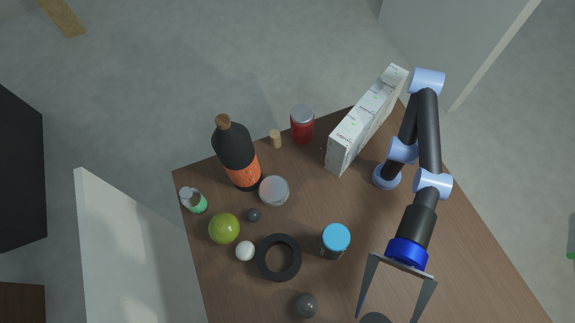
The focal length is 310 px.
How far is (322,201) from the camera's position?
0.857 meters

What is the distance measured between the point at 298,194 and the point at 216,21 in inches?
71.13

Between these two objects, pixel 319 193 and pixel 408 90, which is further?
pixel 319 193

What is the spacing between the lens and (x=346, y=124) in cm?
74.3

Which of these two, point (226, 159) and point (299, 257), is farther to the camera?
point (299, 257)

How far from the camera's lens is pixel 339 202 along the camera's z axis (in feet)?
2.803

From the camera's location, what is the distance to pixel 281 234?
0.776 metres

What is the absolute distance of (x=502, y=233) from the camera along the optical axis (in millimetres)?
1480

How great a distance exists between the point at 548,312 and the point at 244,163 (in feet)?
4.989

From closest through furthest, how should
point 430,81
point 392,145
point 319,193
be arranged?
point 430,81
point 392,145
point 319,193

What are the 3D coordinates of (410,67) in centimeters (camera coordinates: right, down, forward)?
(77.5, -59.3, 193.7)

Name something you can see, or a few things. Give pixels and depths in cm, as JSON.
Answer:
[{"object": "can", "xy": [273, 190], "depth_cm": 84.1}, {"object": "cylinder", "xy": [275, 138], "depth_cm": 88.1}, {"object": "bottle", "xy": [237, 153], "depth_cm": 67.0}]

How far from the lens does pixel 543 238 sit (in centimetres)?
146.1

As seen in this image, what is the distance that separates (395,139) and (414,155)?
0.055 metres

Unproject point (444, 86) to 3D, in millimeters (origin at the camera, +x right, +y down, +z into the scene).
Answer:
(874, -420, 1712)

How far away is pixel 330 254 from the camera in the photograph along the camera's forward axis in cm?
70.8

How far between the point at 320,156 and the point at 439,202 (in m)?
0.352

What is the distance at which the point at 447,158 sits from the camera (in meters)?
1.660
